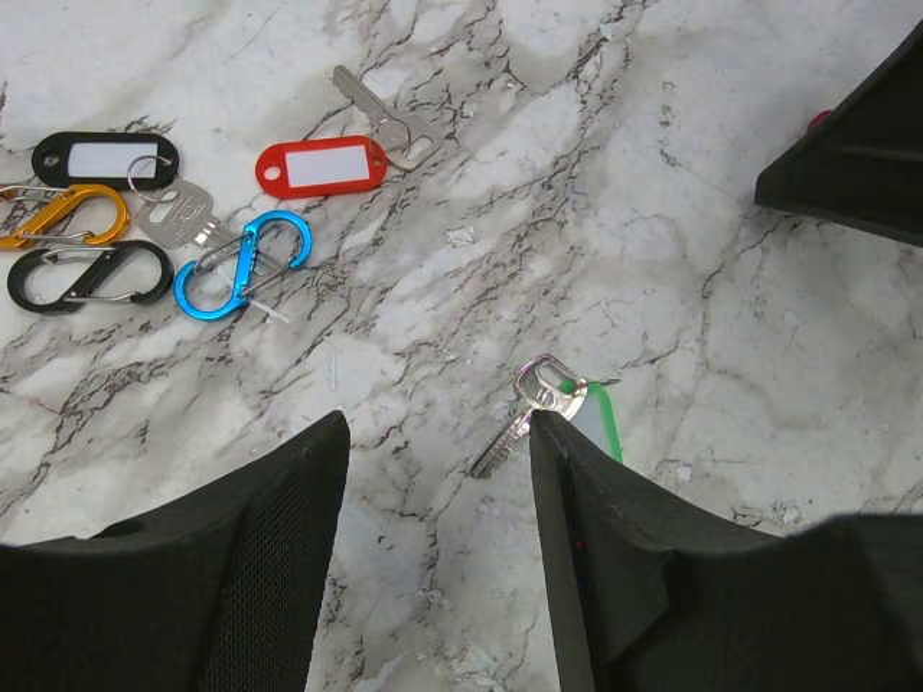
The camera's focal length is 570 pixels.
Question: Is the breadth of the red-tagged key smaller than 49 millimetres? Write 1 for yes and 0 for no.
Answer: 1

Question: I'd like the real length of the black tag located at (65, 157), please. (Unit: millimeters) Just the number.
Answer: 49

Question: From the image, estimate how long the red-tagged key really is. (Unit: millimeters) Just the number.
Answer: 49

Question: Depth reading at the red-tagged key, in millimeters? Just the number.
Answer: 213

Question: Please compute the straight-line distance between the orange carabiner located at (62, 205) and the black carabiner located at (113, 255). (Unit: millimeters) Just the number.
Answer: 25

